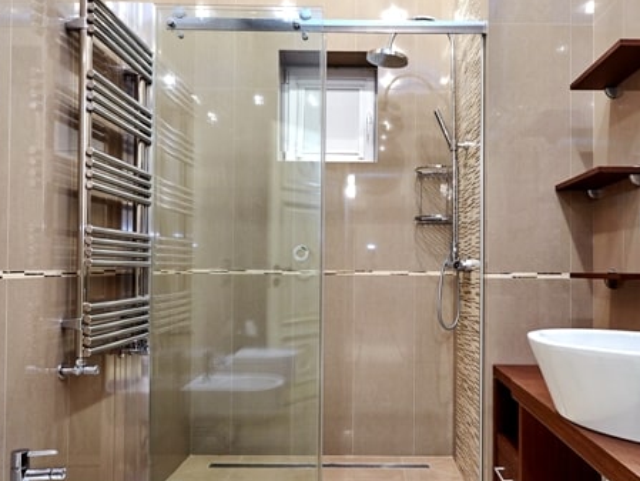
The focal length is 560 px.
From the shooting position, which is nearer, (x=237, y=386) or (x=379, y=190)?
(x=237, y=386)

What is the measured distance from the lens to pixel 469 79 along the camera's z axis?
287 centimetres

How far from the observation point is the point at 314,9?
259 cm

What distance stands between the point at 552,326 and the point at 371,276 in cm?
124

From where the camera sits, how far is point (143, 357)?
2.53 meters

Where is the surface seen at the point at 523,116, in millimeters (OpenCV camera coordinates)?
(915, -551, 2435)

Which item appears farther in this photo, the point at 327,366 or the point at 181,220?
the point at 327,366

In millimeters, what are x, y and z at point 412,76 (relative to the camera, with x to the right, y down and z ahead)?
(572, -975, 3387)

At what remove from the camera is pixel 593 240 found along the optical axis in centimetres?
233

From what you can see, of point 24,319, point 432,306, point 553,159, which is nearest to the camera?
point 24,319

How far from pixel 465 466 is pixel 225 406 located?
128 centimetres

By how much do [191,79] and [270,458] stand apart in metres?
1.73

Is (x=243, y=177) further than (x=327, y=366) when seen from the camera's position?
No

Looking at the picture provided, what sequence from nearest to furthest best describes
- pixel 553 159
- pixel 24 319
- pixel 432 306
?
1. pixel 24 319
2. pixel 553 159
3. pixel 432 306

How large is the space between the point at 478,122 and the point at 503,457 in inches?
60.1

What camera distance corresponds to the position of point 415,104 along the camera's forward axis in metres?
3.38

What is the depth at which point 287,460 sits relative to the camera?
8.17 ft

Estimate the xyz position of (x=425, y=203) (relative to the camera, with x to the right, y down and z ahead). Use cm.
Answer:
(64, -22, 331)

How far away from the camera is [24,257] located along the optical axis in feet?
5.79

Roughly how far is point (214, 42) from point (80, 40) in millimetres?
695

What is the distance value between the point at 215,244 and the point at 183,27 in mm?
967

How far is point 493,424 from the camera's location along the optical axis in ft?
7.44

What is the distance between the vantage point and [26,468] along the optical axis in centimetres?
152
